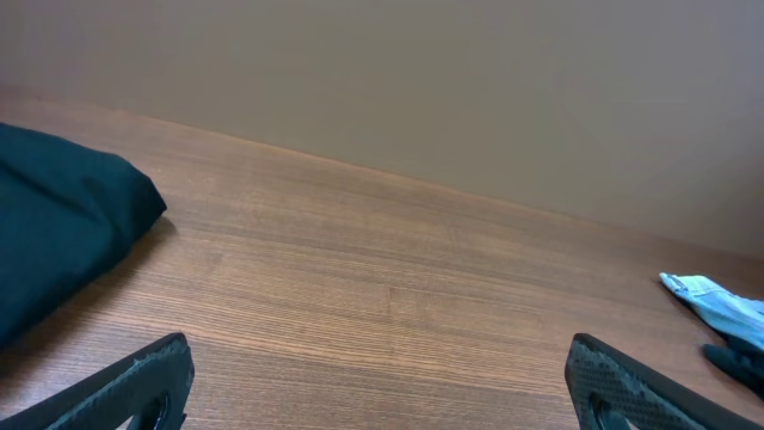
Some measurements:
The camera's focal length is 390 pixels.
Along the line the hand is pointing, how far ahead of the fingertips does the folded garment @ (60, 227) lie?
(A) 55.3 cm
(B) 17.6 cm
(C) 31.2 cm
(B) 17.6 cm
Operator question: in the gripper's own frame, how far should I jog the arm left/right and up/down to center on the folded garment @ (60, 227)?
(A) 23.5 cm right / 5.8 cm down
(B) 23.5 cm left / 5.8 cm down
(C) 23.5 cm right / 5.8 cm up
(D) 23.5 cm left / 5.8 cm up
(B) 23.5 cm left / 5.8 cm down
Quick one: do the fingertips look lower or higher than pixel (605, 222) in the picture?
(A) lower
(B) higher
(A) lower
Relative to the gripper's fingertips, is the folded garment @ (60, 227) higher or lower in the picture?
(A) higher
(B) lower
(A) higher
